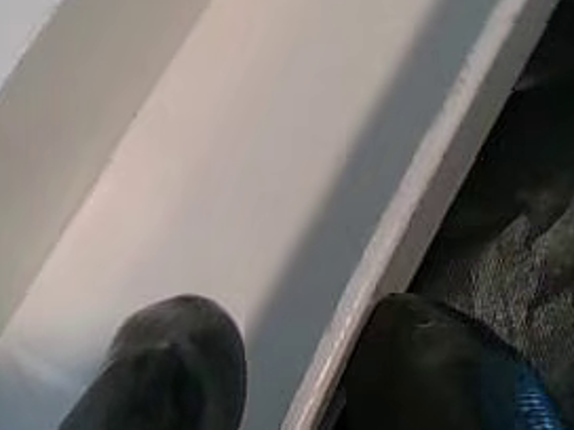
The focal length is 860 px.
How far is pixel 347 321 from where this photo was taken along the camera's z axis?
0.093 meters

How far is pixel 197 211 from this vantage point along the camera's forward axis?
0.502 feet

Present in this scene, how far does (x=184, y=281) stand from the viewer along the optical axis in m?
0.156

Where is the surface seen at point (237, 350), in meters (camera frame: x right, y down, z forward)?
(-0.005, 0.015, 0.093)

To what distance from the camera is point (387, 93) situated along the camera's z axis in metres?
0.144

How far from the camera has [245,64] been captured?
155 millimetres

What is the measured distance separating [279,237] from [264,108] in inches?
0.90

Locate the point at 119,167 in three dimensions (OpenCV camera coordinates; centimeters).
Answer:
(-3.1, -0.9, 15.7)

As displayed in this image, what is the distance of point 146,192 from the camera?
15.6 cm

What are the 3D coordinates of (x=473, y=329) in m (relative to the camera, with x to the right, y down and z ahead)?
(0.017, 0.011, 0.082)

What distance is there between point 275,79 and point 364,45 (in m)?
0.016

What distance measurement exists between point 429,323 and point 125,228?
0.085m

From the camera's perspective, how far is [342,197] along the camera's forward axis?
161 mm

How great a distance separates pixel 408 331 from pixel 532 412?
0.016 meters

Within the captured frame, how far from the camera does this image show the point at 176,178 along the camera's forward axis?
0.508 ft

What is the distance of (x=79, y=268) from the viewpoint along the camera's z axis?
6.40 inches
